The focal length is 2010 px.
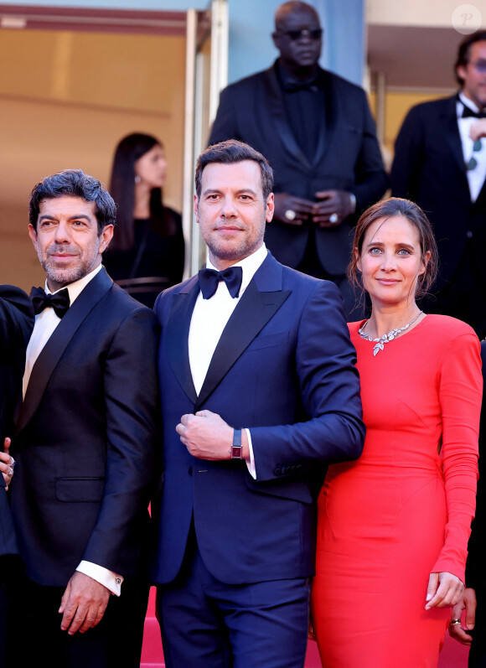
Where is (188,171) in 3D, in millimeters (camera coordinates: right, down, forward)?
(-314, -929, 11477)

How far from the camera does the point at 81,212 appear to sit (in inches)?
231

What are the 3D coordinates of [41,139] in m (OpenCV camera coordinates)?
(-1.27, -1.23, 12.66)

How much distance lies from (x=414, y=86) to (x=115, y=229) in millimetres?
4611

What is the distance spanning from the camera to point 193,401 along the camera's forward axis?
5320 millimetres

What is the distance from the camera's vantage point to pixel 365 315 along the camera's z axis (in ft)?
24.0

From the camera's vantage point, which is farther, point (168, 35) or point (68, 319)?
point (168, 35)

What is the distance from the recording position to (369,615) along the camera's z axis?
5.19m

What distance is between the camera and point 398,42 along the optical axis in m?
12.9

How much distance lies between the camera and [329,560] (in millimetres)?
5355

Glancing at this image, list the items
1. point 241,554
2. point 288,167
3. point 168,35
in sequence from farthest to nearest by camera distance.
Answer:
point 168,35
point 288,167
point 241,554

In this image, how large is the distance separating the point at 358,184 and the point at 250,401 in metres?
3.99

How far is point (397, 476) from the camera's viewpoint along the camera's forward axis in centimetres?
534

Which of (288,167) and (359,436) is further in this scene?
(288,167)

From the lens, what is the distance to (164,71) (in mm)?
12555

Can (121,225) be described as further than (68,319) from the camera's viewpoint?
Yes

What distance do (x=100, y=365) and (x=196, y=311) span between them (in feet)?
1.12

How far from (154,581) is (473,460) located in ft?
2.96

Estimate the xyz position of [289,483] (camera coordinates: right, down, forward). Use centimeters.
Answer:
(12, 39, 526)

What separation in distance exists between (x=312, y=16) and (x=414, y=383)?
13.5ft

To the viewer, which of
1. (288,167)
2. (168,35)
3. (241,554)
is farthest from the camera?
(168,35)

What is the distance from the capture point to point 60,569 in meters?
5.37

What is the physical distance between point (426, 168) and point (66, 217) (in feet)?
11.7
